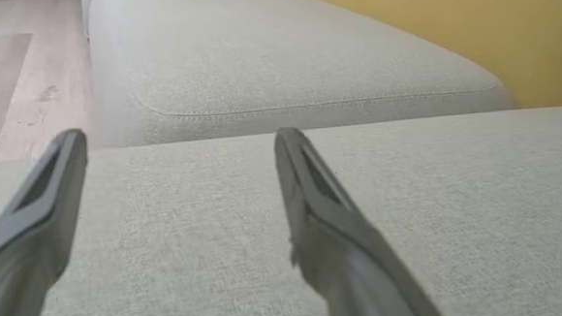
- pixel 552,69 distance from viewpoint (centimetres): 72.8
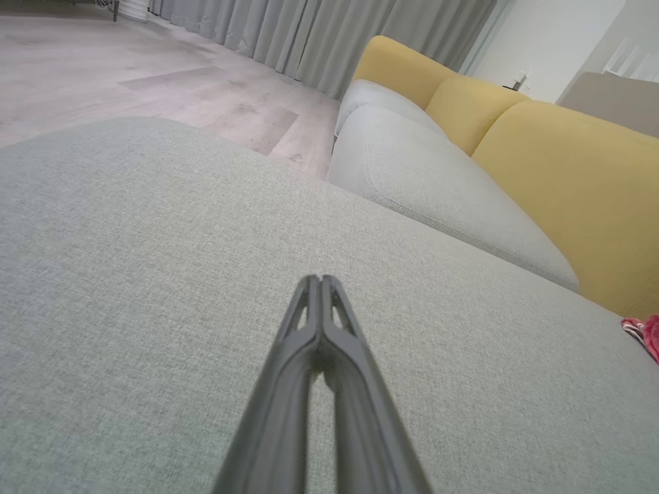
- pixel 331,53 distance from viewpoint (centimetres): 330.2
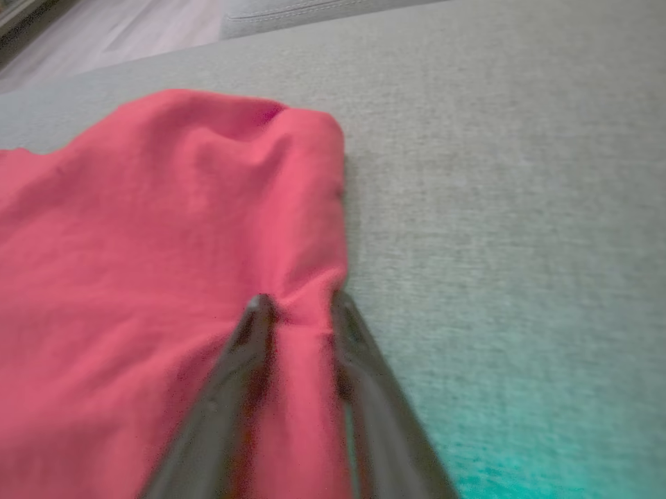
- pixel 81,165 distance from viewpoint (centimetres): 11.4
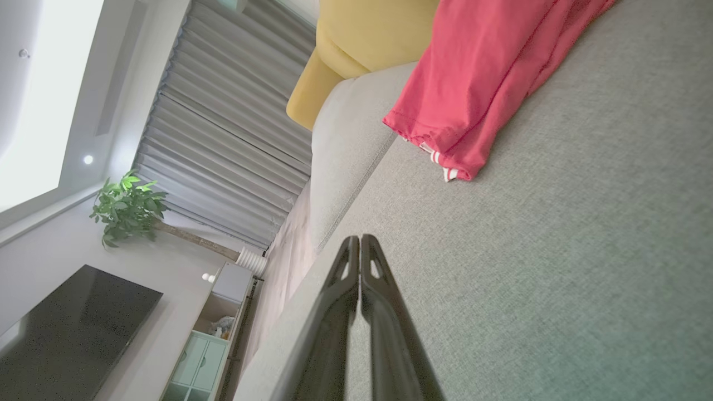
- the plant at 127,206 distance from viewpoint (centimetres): 279.8
